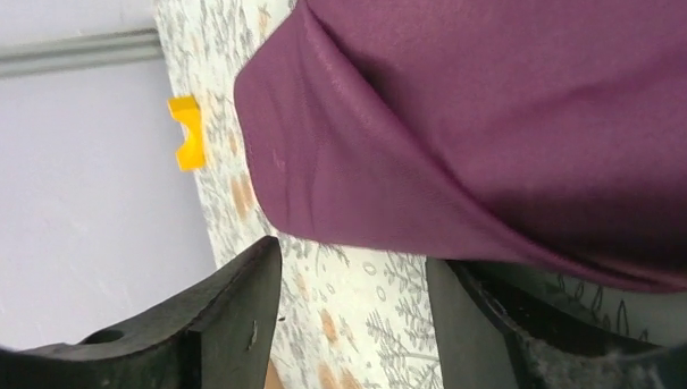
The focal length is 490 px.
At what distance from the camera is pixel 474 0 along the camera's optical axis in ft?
0.309

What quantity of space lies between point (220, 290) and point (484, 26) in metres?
0.074

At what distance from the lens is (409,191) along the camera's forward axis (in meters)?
0.116

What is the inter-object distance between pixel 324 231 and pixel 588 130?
0.375 feet

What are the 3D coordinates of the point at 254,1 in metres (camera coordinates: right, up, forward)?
(-0.046, 0.100, 0.253)

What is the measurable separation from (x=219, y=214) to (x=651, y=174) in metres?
0.486

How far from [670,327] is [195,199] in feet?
2.143

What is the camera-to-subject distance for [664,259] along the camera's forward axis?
69mm

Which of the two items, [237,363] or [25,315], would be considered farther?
[25,315]

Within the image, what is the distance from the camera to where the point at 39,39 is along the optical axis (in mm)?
586

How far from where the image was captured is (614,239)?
7.4cm

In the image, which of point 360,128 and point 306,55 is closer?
point 360,128

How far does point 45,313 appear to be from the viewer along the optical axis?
0.607 metres

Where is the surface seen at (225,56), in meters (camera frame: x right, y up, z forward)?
(-0.081, 0.095, 0.338)

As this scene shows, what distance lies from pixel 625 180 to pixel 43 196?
26.80 inches

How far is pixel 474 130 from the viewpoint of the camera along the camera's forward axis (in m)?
0.096

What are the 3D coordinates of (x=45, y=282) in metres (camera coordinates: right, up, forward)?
(-0.365, -0.109, 0.610)

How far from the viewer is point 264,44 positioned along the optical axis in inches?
7.61

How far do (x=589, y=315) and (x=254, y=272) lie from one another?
0.075 m

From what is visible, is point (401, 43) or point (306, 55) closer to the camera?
point (401, 43)

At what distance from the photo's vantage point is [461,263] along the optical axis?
0.117 m

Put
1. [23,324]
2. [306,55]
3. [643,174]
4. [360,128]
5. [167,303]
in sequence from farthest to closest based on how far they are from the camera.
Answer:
[23,324], [306,55], [360,128], [167,303], [643,174]

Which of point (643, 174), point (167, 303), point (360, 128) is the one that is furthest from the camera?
point (360, 128)
